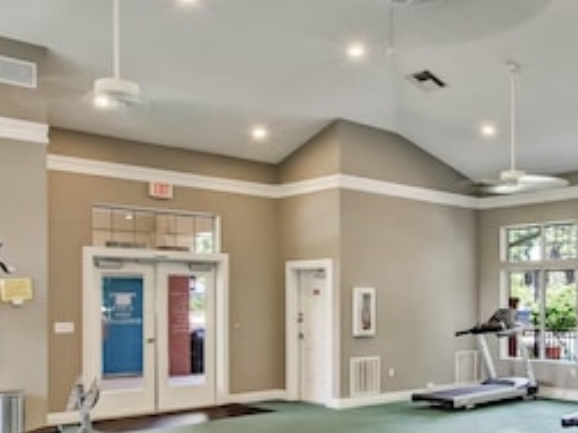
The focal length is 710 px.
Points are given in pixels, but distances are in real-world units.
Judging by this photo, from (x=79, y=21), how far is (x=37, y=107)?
3.38 ft

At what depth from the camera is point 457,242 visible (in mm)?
10808

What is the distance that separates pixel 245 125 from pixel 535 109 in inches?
145

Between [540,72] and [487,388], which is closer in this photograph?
[540,72]

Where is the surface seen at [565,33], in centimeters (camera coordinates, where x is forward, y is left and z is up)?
(659, -268, 178)

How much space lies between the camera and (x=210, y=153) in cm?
1013

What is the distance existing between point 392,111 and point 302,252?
2.32 metres

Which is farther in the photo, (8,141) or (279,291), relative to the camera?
(279,291)

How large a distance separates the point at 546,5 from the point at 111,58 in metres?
4.31

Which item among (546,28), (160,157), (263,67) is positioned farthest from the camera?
(160,157)

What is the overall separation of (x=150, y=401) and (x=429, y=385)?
12.5ft

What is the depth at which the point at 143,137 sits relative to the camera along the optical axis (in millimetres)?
9580

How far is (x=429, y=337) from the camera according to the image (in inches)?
403

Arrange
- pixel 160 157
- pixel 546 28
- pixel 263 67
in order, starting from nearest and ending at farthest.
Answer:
pixel 546 28 → pixel 263 67 → pixel 160 157

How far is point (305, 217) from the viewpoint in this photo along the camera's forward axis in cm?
1009

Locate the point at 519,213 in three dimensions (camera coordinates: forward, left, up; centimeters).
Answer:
(1059, -360, 7)

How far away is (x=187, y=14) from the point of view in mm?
7103

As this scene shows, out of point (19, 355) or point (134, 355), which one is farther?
point (134, 355)

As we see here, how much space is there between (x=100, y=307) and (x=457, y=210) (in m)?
5.28

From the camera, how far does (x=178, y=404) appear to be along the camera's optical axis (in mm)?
9628

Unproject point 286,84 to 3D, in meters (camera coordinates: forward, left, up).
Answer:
(8.55, -0.04, 1.53)

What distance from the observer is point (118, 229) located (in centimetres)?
947

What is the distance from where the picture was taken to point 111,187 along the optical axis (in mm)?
9408
